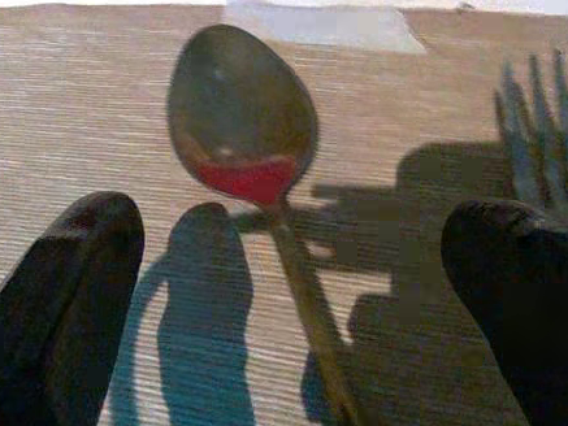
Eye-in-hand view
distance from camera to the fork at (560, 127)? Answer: roughly 0.145 meters
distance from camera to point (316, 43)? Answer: roughly 0.171 meters
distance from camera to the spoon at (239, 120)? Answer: roughly 0.150 meters
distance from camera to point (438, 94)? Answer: roughly 0.155 meters
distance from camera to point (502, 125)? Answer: roughly 0.147 meters
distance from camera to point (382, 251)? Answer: roughly 0.131 meters
